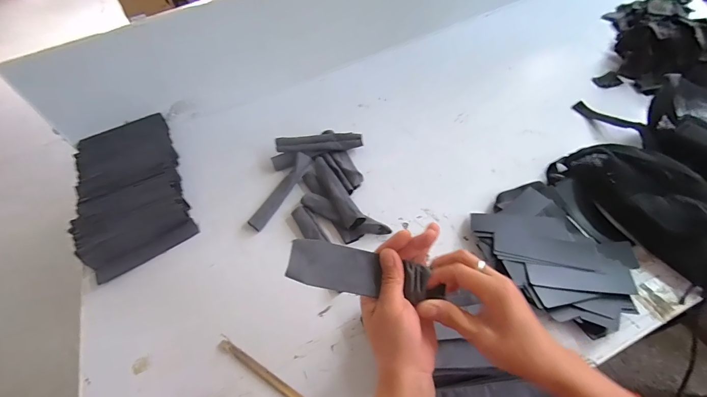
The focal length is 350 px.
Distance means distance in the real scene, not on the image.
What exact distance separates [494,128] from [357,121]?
30.7 centimetres

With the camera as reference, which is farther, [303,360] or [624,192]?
[624,192]

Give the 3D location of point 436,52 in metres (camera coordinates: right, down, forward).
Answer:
(0.207, -0.364, 0.861)

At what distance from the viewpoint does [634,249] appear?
1.849 feet

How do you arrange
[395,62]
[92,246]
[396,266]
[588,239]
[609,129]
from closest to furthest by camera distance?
1. [396,266]
2. [588,239]
3. [92,246]
4. [609,129]
5. [395,62]

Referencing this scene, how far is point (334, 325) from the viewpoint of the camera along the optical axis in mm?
543

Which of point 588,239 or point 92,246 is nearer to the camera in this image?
point 588,239

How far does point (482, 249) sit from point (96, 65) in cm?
89.0

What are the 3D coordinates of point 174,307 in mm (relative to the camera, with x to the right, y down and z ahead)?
(-311, 189, 602)

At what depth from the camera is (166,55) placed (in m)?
0.828

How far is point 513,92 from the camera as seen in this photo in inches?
32.78

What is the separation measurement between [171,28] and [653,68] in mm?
1109

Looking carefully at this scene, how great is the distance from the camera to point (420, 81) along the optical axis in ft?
2.767

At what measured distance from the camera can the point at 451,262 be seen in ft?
1.155

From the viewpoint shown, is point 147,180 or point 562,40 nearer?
point 147,180

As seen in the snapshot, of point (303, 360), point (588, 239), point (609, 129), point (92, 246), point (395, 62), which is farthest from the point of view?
point (395, 62)

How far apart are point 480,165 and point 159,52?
0.779 metres

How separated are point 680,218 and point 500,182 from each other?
10.61 inches

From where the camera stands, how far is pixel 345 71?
36.37 inches

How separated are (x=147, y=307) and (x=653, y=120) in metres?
1.013

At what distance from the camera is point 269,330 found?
55.4 centimetres

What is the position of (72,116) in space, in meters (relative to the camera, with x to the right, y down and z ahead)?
(-0.637, -0.185, 0.784)

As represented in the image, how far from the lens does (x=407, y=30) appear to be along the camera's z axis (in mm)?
877
